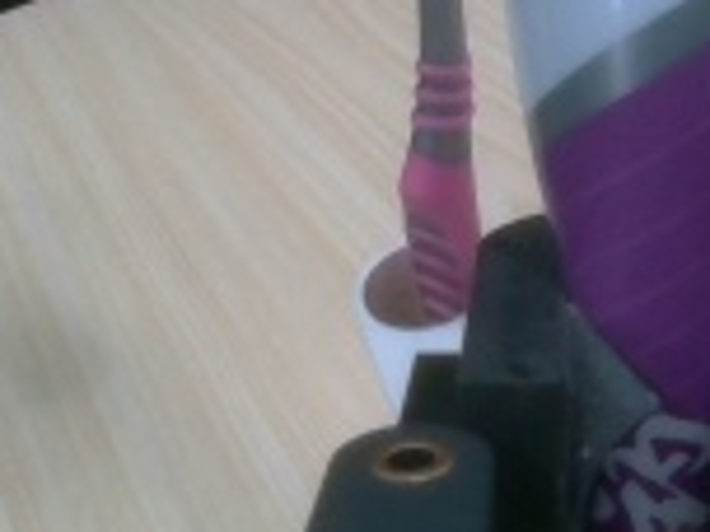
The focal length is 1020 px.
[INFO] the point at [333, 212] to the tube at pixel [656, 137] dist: 263 millimetres
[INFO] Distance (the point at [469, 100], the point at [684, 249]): 71 millimetres
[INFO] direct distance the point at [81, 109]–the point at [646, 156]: 371 millimetres
